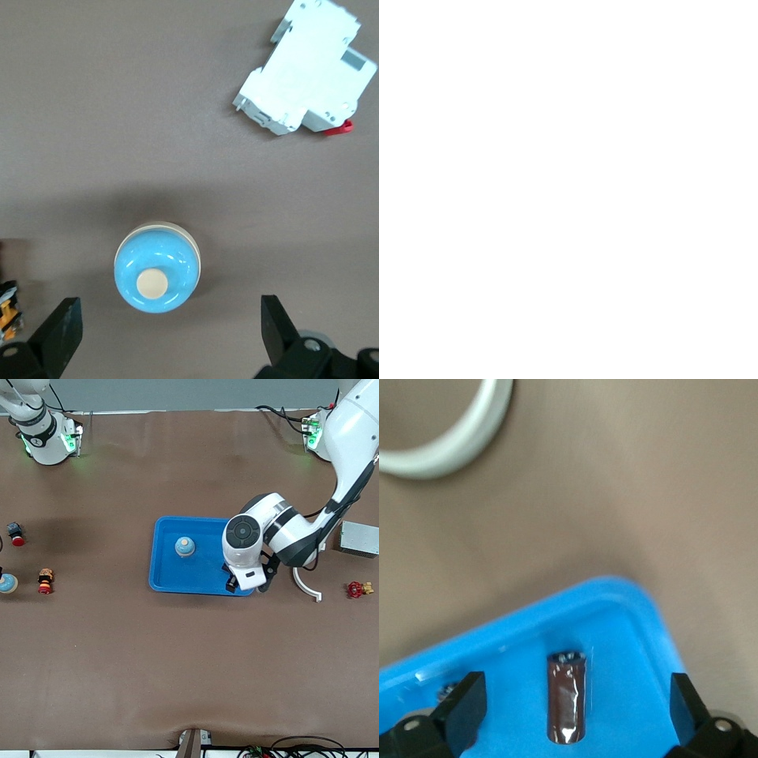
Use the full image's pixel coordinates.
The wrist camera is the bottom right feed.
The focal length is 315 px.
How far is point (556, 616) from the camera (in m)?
0.214
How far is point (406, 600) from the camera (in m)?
0.263
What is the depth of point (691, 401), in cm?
21.7
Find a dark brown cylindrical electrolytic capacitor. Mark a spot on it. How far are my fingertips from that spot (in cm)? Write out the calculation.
Where the fingertips would meet: at (577, 689), depth ≈ 16.4 cm
Dark brown cylindrical electrolytic capacitor: at (565, 707), depth ≈ 21.6 cm
Ahead = object depth − fingertip depth = 21.6 − 16.4 = 5.2 cm
Right of the fingertips ≈ -1.2 cm
Down from the fingertips ≈ 3.2 cm
Distance = √(ahead² + right² + down²) = √(5.2² + (-1.2)² + 3.2²) = 6.2 cm
